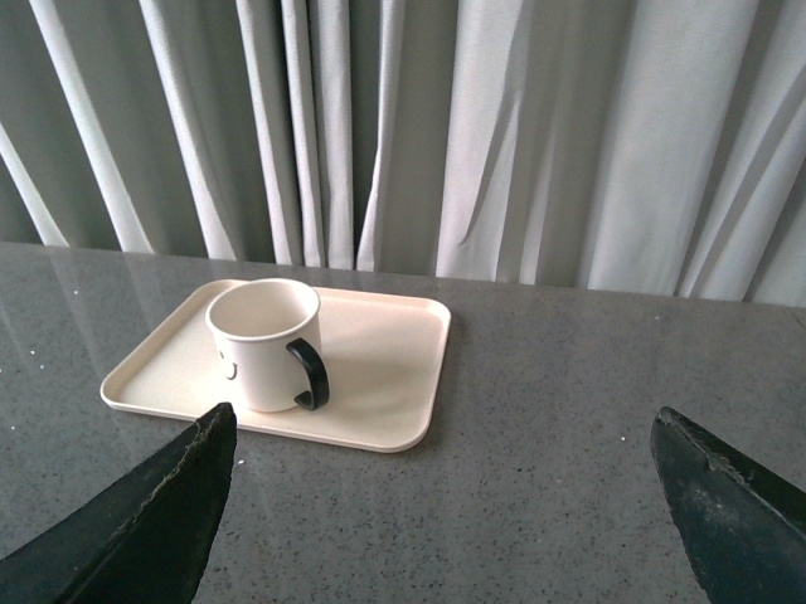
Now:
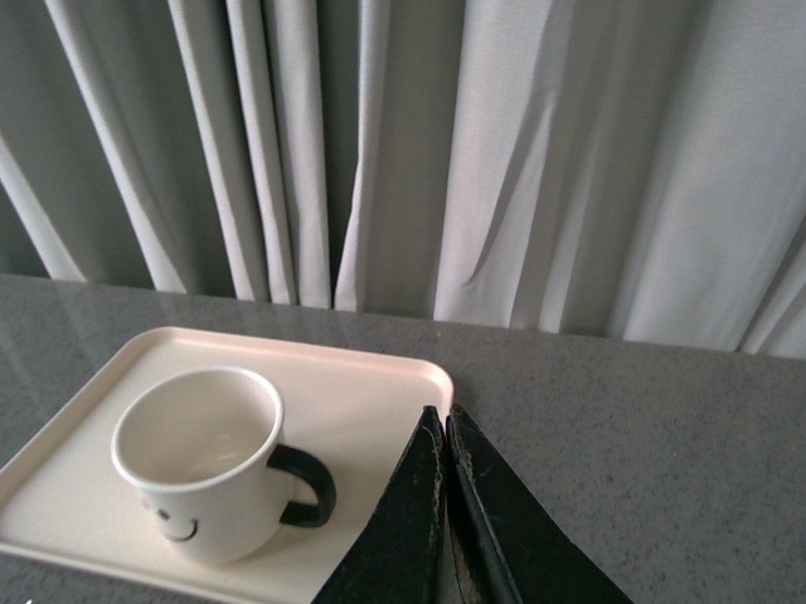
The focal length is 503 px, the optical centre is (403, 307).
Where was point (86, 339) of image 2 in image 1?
[161, 291]
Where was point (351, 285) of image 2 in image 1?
[370, 248]
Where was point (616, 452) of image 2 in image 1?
[573, 357]
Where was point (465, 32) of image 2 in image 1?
[456, 51]
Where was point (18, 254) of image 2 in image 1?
[98, 232]
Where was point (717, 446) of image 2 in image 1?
[649, 353]
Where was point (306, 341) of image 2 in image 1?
[335, 291]
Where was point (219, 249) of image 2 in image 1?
[264, 224]
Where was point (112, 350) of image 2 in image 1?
[183, 298]
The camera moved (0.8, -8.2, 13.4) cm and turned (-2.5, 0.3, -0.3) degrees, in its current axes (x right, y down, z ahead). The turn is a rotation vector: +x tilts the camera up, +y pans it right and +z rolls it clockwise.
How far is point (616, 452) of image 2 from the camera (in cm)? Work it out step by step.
In image 1: (573, 357)
Lens distortion: small
Without the rotation = (573, 357) rotated by (2.5, -0.3, 0.3) degrees = (569, 336)
Disparity in y = 336 - 452 = -116 px
Pixels from centre = 336 - 307 = 29 px
Depth = (focal length * move down - pixels from centre * move ahead) / disparity = (503 * (-8.2) - 29 * 13.4) / (-116) = (-4124.6 - 388.6) / (-116) = -4513.2 / (-116) = 38.9 cm
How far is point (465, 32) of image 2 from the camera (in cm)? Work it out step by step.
In image 1: (456, 51)
Lens distortion: small
Without the rotation = (456, 51) rotated by (2.5, -0.3, 0.3) degrees = (456, 23)
Disparity in x = 456 - 465 = -9 px, too small to triangulate
Estimated depth ~ 36.6 cm
